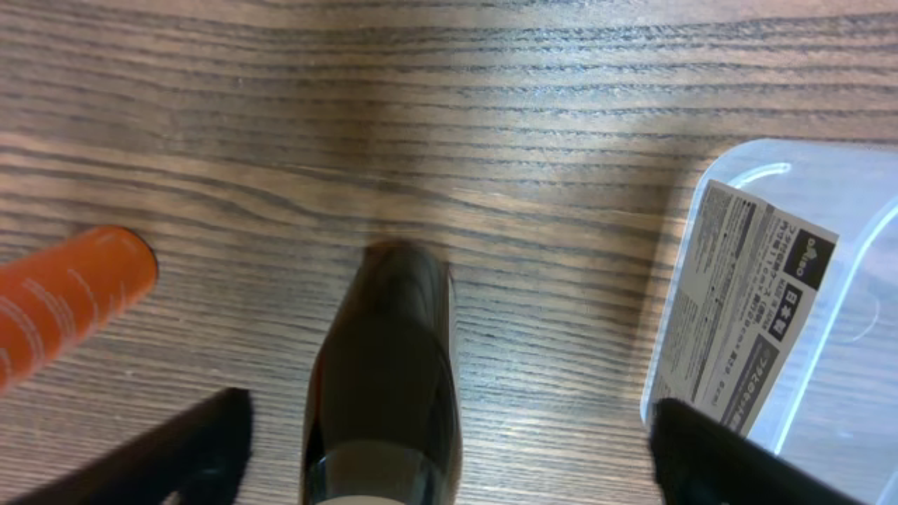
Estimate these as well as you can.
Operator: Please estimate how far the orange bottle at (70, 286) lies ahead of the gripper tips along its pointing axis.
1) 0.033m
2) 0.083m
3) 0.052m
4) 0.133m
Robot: 1
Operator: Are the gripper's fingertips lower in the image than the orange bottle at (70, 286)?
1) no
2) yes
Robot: 2
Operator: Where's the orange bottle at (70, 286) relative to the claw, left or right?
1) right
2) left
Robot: 2
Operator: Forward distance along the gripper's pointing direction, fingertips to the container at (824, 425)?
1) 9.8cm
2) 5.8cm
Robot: 2
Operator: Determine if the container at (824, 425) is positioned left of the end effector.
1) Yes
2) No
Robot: 2
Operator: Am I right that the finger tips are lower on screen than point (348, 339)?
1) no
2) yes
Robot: 2
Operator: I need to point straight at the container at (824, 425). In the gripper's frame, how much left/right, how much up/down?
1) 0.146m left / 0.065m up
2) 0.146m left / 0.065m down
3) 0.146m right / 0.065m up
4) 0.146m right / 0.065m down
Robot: 4
